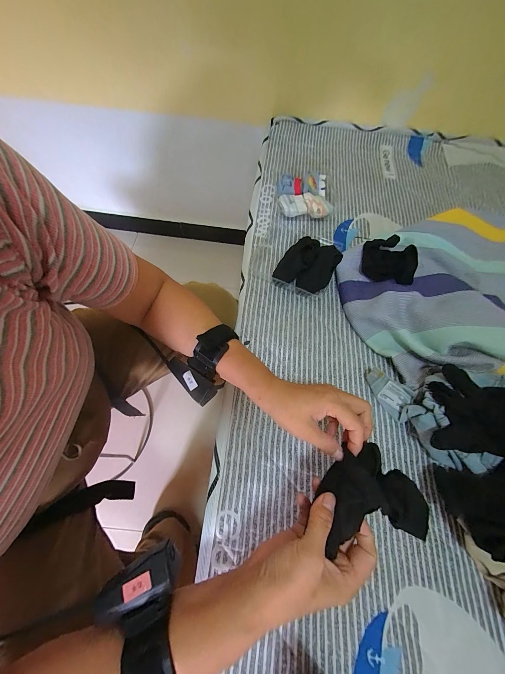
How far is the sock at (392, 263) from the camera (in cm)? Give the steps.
Edges: (360, 261), (418, 261)
Actual size ≈ 10.2 cm
Size in pixels = 418 - 360 = 58 px
Focal length ≈ 250 px
Distance from the camera = focal length × actual size / size in pixels = 250 × 10.2 / 58 = 44.0 cm
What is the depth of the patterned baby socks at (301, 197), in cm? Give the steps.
Edges: (278, 206), (332, 206)
Actual size ≈ 11.5 cm
Size in pixels = 332 - 278 = 54 px
Distance from the camera = focal length × actual size / size in pixels = 250 × 11.5 / 54 = 53.2 cm
